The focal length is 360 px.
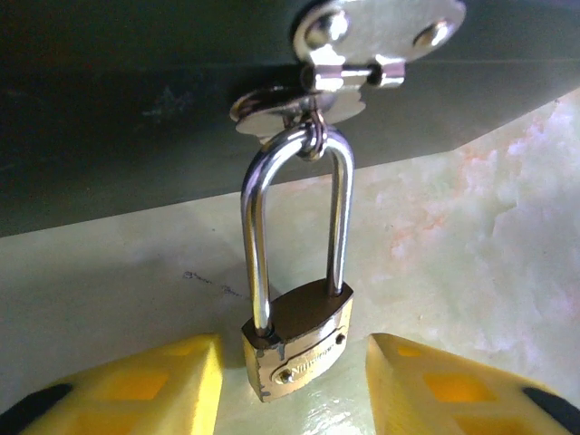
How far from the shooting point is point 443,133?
11.5cm

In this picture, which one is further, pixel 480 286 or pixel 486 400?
pixel 480 286

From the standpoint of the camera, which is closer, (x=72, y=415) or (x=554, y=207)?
(x=72, y=415)

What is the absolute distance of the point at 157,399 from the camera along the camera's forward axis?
6.1 cm

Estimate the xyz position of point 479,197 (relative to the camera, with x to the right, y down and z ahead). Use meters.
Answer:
(0.086, -0.009, 0.160)

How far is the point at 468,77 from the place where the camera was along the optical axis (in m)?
0.070

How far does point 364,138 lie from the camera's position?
3.64 inches

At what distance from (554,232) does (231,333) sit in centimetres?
17.0

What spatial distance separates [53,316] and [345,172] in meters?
0.077

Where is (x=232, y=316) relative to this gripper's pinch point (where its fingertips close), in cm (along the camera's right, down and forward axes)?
(-1.8, -0.1, 0.7)

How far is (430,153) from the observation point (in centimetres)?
14.8

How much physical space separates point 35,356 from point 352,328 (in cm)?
8.7

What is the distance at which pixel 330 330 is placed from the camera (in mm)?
89

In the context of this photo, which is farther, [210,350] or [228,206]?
[228,206]

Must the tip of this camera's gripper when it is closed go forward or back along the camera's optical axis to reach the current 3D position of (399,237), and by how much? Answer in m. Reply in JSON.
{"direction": "forward", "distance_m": 0.040}

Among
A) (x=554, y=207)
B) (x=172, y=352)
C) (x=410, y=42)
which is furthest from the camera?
(x=554, y=207)

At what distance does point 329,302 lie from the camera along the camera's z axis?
0.292ft

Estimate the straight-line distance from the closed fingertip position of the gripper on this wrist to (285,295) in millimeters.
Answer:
11

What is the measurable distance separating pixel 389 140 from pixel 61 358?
10.2 centimetres

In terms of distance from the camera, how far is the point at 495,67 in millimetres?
69

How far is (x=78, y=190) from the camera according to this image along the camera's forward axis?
0.069 m

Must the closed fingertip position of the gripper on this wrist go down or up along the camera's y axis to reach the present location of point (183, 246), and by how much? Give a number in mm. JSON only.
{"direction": "up", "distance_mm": 22}

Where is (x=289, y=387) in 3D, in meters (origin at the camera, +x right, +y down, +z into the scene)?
(0.000, 0.044, 0.091)

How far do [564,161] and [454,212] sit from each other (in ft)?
0.326

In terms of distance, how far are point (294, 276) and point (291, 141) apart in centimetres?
6.5

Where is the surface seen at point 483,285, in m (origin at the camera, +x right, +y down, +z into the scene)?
(0.081, 0.029, 0.148)

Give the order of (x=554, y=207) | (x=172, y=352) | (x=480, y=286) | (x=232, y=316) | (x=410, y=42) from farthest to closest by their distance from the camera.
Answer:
(x=554, y=207) → (x=480, y=286) → (x=232, y=316) → (x=172, y=352) → (x=410, y=42)
